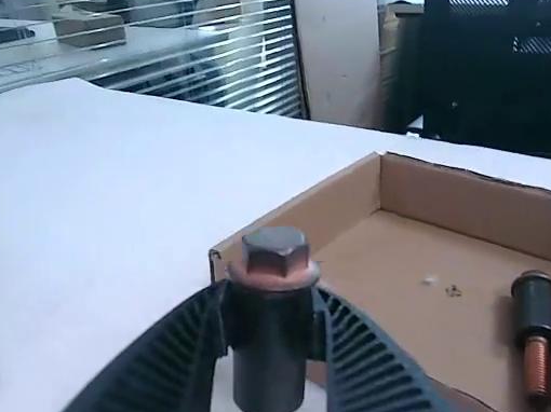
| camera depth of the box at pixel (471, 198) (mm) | 281 |
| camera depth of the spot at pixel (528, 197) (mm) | 262 |
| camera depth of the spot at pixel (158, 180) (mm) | 406 |
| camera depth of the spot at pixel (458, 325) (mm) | 225 |
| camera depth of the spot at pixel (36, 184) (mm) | 411 |
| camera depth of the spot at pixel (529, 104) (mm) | 661 |
